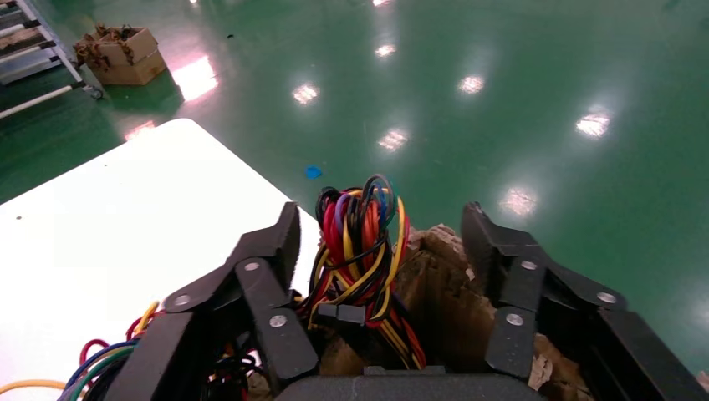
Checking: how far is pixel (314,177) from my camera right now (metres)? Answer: 1.56
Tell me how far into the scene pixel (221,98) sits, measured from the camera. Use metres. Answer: 2.08
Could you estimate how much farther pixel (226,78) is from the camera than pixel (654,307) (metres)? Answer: 1.16
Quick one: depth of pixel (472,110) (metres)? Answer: 1.78
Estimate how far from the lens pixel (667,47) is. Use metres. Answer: 1.99
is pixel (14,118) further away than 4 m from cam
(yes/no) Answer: no
